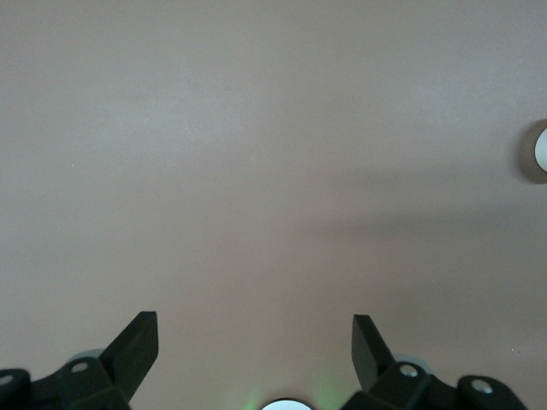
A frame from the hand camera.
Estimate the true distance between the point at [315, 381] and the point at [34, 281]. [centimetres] 62.4 centimetres
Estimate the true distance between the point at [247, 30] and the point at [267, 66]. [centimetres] 7.0 centimetres
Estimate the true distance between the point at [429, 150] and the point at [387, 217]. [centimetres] 14.5 centimetres
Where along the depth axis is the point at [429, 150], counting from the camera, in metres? 0.612 metres
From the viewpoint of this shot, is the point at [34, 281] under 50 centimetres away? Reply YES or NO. NO
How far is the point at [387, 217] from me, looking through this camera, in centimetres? 63.7 centimetres
